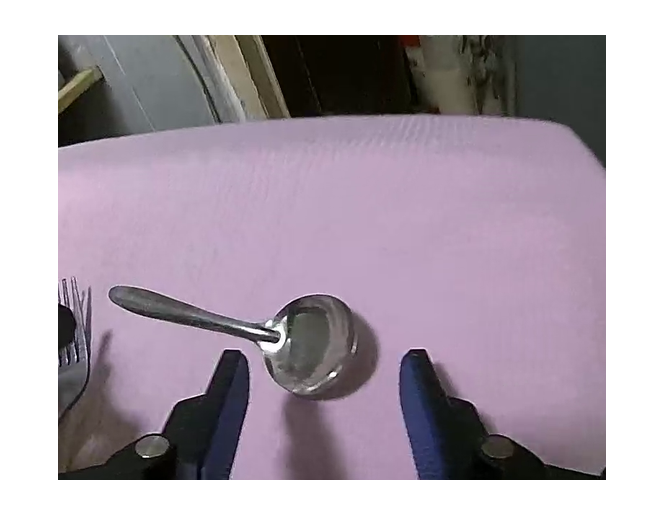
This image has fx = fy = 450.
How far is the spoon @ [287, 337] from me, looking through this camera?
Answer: 13.4 centimeters
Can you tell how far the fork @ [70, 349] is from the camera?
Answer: 17.2 centimeters
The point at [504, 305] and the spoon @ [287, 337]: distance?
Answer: 6.7 centimeters
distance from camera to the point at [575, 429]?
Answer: 9.6 centimeters
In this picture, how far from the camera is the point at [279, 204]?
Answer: 18.4 centimeters
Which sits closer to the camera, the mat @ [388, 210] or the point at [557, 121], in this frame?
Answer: the mat @ [388, 210]
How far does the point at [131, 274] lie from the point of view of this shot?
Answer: 18.7 centimeters
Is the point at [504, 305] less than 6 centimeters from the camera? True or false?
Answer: false
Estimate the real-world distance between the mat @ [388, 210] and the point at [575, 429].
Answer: 10.1 centimeters
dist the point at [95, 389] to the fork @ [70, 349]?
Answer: 3.2 centimeters
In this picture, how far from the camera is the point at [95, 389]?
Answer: 15.3 centimeters
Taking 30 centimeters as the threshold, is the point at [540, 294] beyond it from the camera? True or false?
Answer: false
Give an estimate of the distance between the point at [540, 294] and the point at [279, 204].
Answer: 10.9 centimeters
